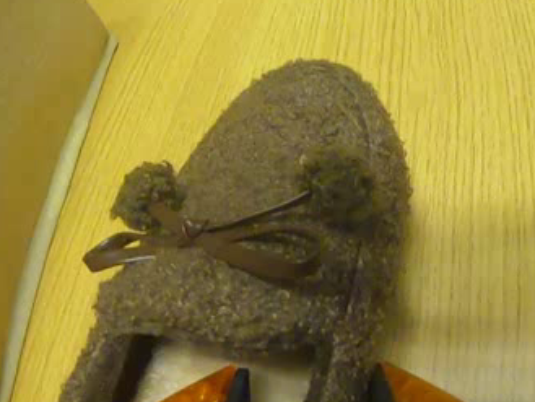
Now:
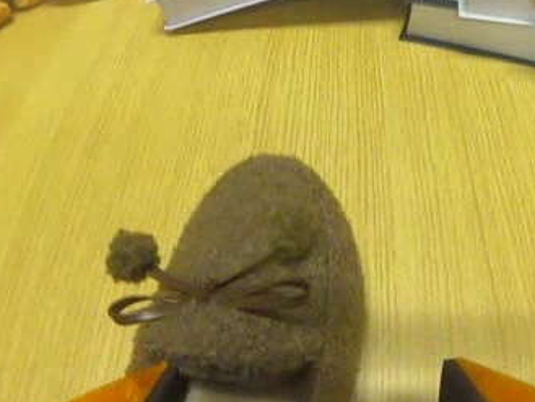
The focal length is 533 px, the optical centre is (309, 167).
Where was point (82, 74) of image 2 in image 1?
out of view
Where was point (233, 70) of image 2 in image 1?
out of view
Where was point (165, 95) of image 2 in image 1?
out of view
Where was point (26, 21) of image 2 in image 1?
out of view
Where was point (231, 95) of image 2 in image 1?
out of view
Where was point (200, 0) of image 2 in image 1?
out of view
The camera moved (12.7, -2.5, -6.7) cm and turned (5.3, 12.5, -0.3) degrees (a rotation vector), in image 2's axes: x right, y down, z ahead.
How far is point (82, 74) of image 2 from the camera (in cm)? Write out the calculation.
Same point in image 1: out of view, so can't triangulate
Depth ~ 39.1 cm
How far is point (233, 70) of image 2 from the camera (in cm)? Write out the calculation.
Same point in image 1: out of view, so can't triangulate
Depth ~ 37.1 cm
